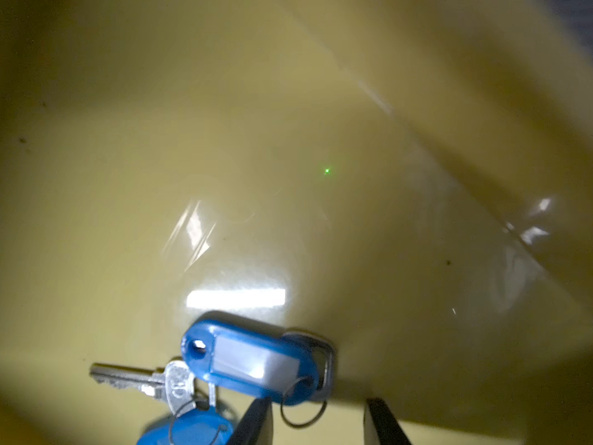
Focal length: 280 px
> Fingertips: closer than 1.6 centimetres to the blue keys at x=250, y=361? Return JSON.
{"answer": false}
